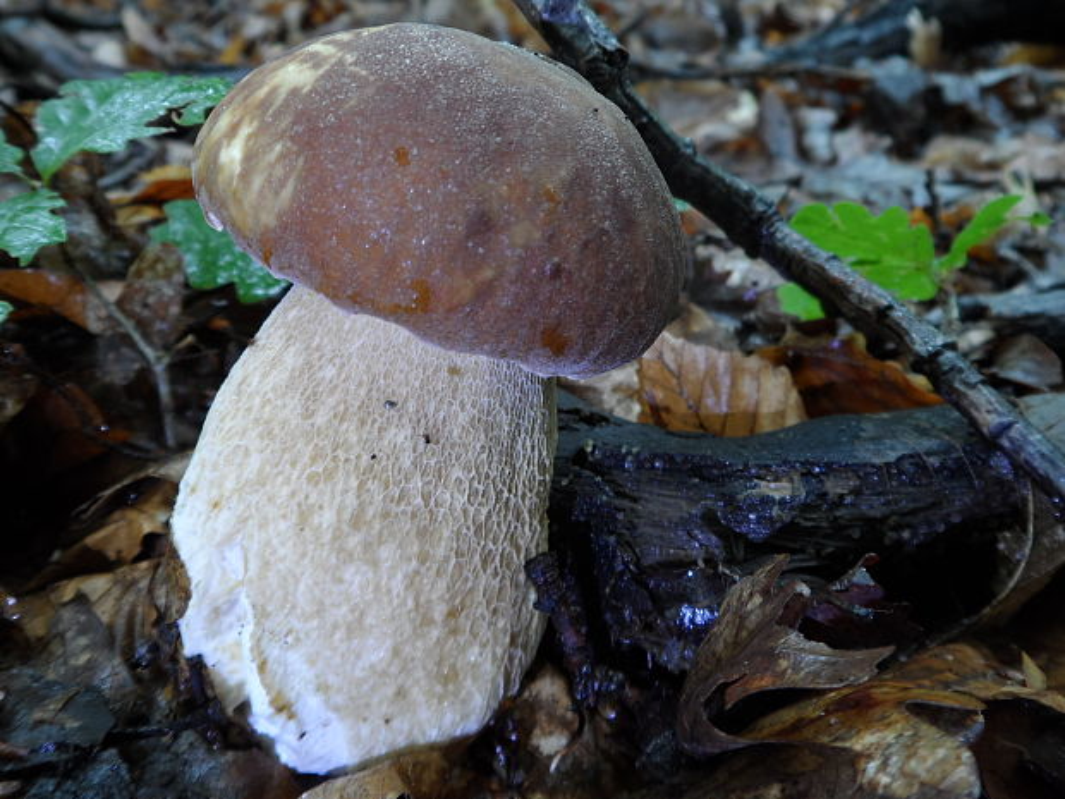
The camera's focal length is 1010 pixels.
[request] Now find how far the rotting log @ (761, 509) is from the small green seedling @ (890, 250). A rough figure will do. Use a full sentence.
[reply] The distance from the small green seedling @ (890, 250) to the rotting log @ (761, 509) is 11 cm.
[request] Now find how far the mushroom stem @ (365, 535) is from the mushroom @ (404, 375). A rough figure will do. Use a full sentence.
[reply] The distance from the mushroom @ (404, 375) to the mushroom stem @ (365, 535) is 3 cm.
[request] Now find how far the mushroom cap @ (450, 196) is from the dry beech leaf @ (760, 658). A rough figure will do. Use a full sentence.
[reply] The distance from the dry beech leaf @ (760, 658) to the mushroom cap @ (450, 196) is 10 cm.
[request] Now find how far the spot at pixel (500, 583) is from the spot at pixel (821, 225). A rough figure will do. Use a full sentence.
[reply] The distance from the spot at pixel (821, 225) to the spot at pixel (500, 583) is 16 cm.
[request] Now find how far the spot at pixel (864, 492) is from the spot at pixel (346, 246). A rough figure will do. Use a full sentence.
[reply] The distance from the spot at pixel (346, 246) to the spot at pixel (864, 492) is 13 cm.
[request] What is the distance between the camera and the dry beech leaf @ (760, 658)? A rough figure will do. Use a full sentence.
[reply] Looking through the camera, the dry beech leaf @ (760, 658) is about 19 cm away.
